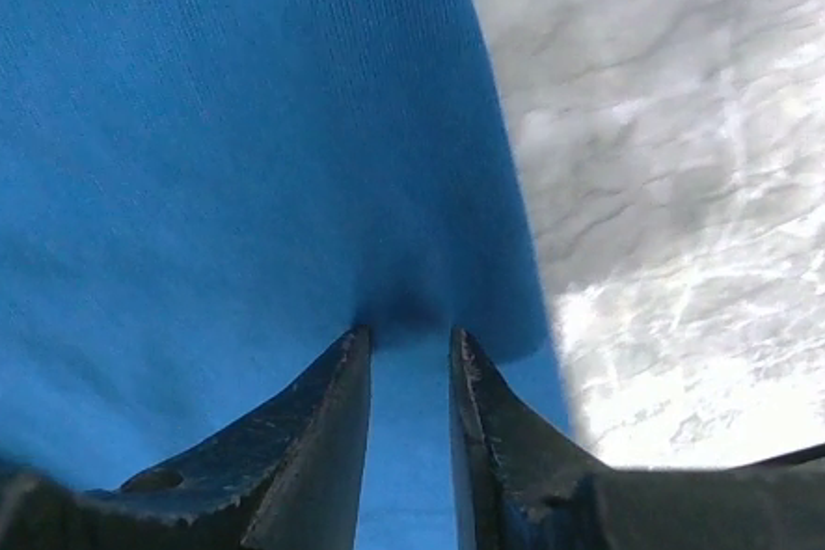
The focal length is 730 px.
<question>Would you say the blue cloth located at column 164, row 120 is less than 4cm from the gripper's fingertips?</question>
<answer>No</answer>
